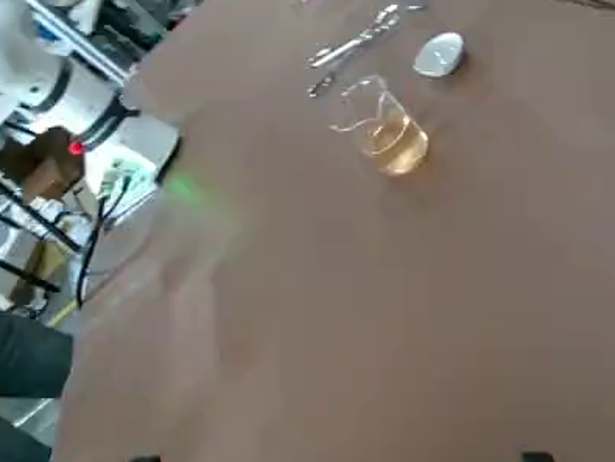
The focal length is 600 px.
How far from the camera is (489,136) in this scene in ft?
2.129

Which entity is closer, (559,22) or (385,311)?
(385,311)

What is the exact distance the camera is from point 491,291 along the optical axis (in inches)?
21.16

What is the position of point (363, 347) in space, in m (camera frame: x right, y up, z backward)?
(0.058, -0.119, -0.611)

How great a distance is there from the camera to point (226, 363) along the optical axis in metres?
0.752

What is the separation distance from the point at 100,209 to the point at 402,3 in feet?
2.191

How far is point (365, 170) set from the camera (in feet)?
2.538

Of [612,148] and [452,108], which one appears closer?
[612,148]

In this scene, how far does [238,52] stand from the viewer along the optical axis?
1311mm

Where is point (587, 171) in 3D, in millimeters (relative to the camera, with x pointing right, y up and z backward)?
(259, 55, -533)

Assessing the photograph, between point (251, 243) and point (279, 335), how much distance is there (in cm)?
18.9

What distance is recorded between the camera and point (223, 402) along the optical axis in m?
0.716

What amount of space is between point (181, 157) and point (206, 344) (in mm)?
510

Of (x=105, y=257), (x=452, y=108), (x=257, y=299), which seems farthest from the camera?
(x=105, y=257)

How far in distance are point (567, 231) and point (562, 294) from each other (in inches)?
2.55

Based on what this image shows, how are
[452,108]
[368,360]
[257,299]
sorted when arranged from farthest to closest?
[257,299]
[452,108]
[368,360]

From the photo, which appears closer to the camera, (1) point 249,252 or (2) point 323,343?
(2) point 323,343

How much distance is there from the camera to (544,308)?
0.490m

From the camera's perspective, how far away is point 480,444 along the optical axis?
1.529 feet

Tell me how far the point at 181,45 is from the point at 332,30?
694 mm

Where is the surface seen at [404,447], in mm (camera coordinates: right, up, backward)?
(84, -188, -513)

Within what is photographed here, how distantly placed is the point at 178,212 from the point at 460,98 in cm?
56.1

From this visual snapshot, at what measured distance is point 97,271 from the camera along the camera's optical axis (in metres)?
1.185
